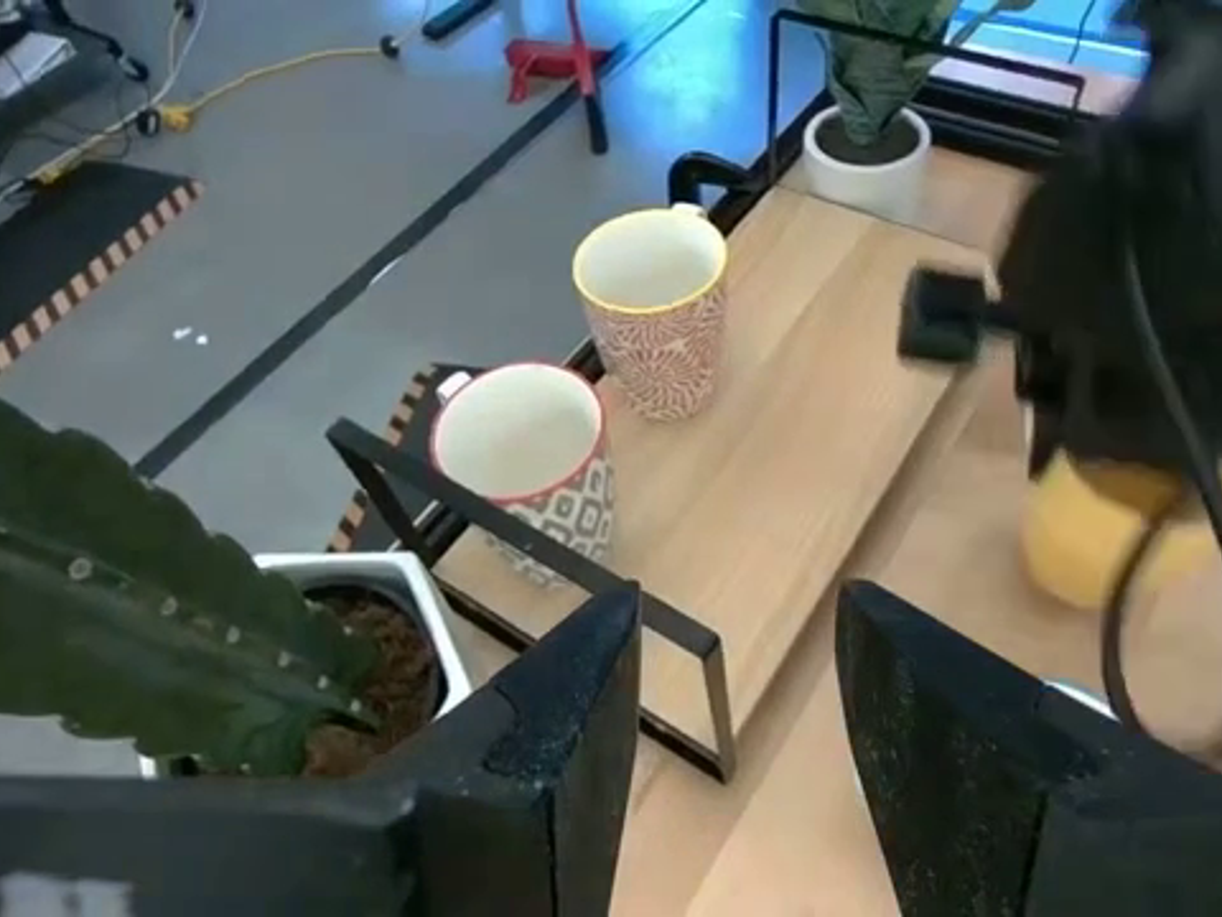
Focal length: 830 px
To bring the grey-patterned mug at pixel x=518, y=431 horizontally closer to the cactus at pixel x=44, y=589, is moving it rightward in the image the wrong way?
yes
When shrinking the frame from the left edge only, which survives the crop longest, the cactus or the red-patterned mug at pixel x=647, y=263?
the red-patterned mug
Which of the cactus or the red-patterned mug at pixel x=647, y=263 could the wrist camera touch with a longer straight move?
the red-patterned mug
